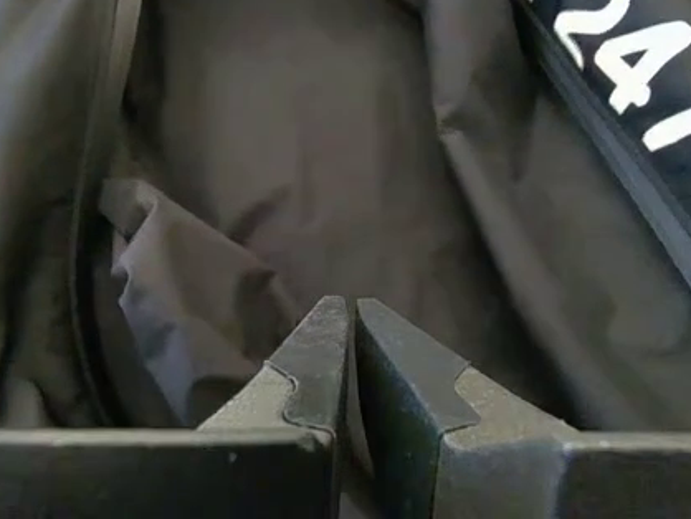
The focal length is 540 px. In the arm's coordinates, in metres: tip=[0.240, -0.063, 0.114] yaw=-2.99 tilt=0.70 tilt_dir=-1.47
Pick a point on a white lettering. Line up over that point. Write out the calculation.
White lettering: at (635, 47)
Where the gripper would land: (318, 363)
Offset right in the picture ≈ 0.104 m
Offset up in the picture ≈ 0.096 m
Picture right, in the arm's axes = (cos(yaw), sin(yaw)) = (cos(-2.99), sin(-2.99)) = (-0.989, -0.151)
Picture up, in the arm's axes = (-sin(yaw), cos(yaw)) = (0.151, -0.989)
Move = offset right · picture right + offset up · picture up = 0.104 · (-0.989, -0.151) + 0.096 · (0.151, -0.989) = (-0.088, -0.111) m
Target = tip + move = (0.240, -0.063) + (-0.088, -0.111) = (0.152, -0.174) m
Distance to move = √((-0.088)² + (-0.111)²) = 0.142 m
Lined up before moving (within 0.02 m)? 0.142 ≥ 0.02, so no
